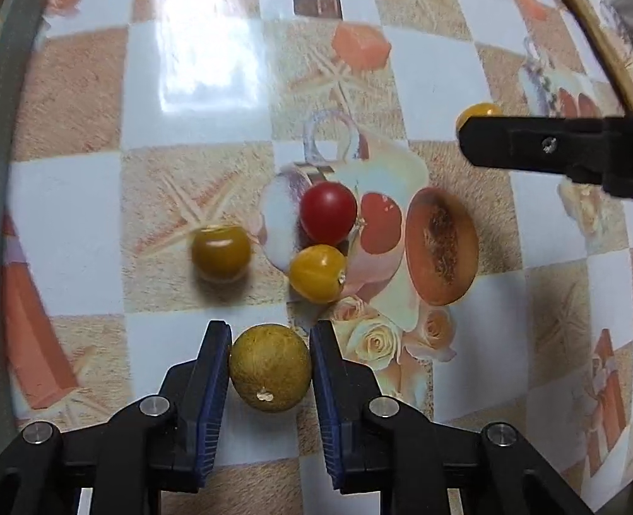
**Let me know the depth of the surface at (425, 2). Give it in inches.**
about 7.4 in

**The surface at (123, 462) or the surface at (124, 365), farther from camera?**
the surface at (124, 365)

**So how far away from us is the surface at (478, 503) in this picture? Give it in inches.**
about 2.5 in

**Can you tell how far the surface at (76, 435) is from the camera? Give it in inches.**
about 2.6 in

